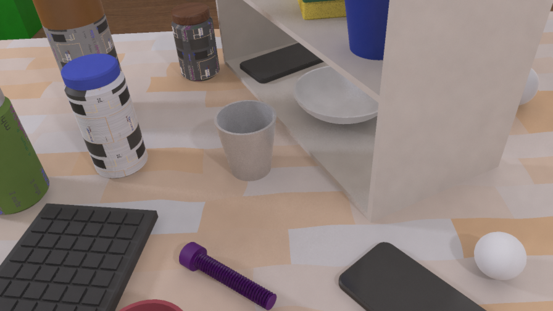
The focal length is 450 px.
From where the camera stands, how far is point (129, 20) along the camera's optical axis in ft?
8.829

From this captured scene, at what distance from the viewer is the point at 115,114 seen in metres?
0.502

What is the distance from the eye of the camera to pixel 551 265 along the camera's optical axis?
0.426m

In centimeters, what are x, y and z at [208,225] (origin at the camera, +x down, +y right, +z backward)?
(7.5, -7.3, -48.8)

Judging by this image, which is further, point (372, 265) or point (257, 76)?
point (257, 76)

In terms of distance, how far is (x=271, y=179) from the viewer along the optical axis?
54.1 cm

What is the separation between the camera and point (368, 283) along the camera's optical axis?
16.19 inches

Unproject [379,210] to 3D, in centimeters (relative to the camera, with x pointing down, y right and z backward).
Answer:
(5.7, 10.8, -47.4)

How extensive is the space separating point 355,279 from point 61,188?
1.195ft

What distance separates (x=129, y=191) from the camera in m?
0.537

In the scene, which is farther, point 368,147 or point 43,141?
point 43,141

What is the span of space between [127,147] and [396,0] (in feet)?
1.134

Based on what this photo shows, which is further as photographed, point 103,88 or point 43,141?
point 43,141

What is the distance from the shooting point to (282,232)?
1.559 feet

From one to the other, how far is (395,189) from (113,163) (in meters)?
0.323

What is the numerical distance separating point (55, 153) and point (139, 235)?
0.735 feet

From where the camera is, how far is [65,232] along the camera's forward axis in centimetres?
46.8
